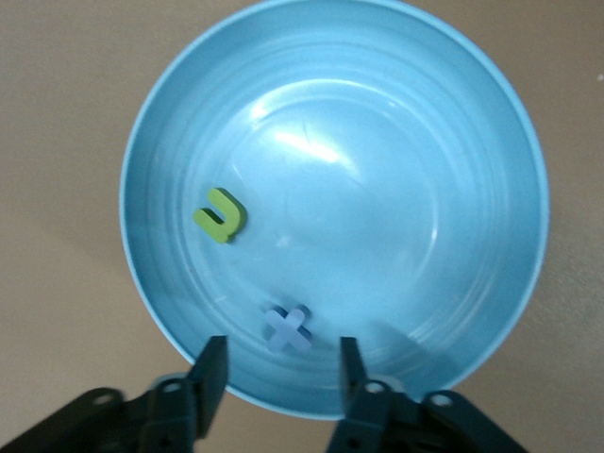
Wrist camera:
(1) Check the distance from my fingertips to the small green foam letter.
Solution: Distance is 3.0 in.
(2) For the fingers to point straight at the blue plate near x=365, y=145, how much horizontal and vertical travel is needed?
Solution: Roughly 1.6 in right and 4.0 in up.
(3) Along the line the hand is pointing, how far ahead of the fingertips does the blue plate lie?
Solution: 0.9 in.
